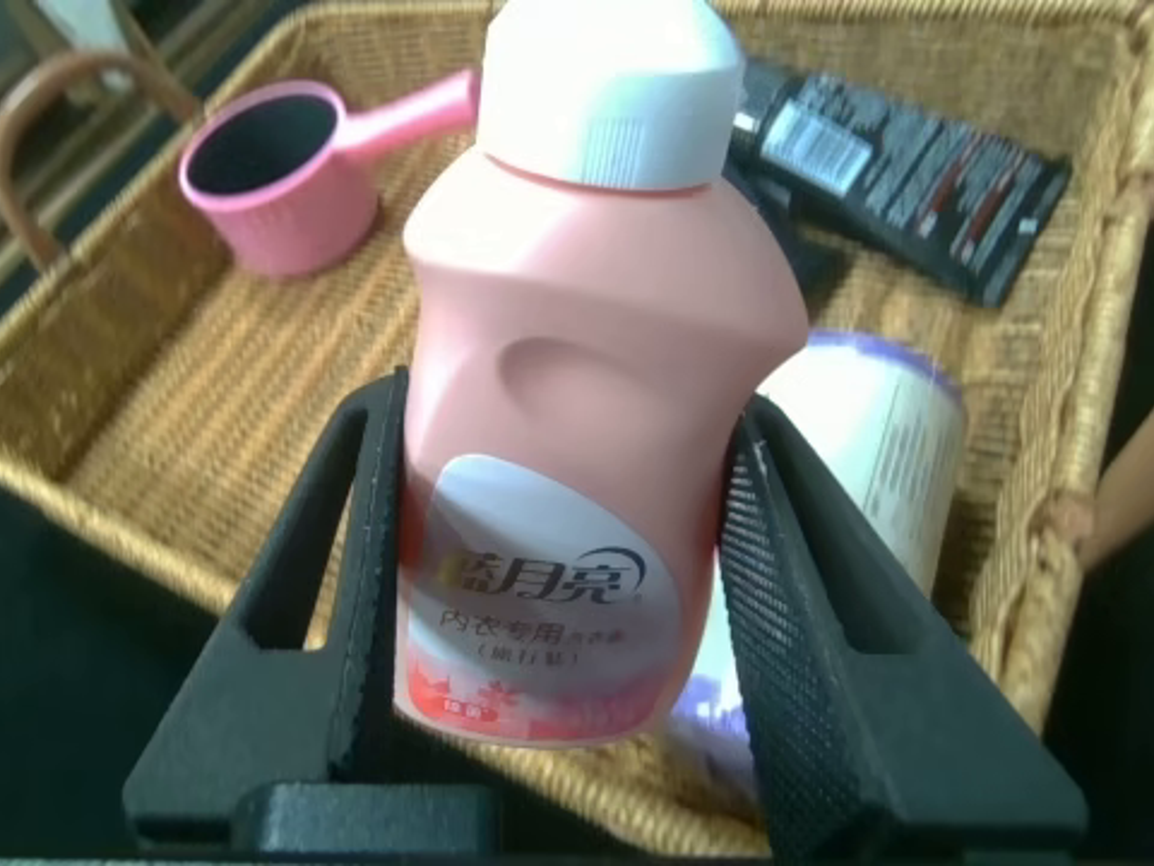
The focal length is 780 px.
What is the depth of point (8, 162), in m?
0.325
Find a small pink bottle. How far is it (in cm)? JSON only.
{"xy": [587, 383], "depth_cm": 8.7}
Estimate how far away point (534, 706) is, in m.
0.107
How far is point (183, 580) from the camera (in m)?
0.240
